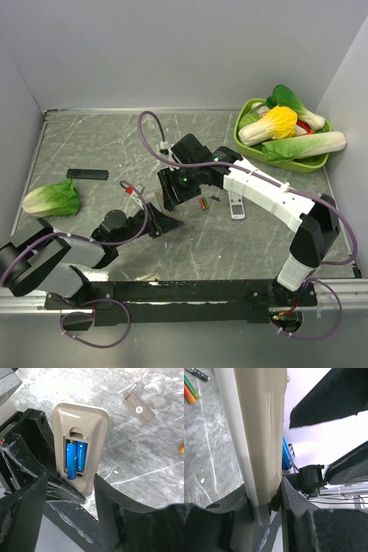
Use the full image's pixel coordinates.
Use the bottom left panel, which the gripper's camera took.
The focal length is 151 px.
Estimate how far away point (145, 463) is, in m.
0.28
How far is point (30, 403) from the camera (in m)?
0.33
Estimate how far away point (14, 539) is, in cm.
7.4
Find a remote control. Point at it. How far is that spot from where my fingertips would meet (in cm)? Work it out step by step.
Where the fingertips would meet: pixel (69, 478), depth ≈ 14.9 cm
Remote control: pixel (80, 425), depth ≈ 12.4 cm
Forward = object depth - fingertip depth = 12.4 - 14.9 = -2.5 cm
Right of the fingertips ≈ 0.9 cm
Down from the fingertips ≈ -4.6 cm
Distance = √(forward² + right² + down²) = √((-2.5)² + 0.9² + (-4.6)²) = 5.3 cm
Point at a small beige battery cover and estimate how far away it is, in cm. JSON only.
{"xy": [137, 408], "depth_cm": 25.3}
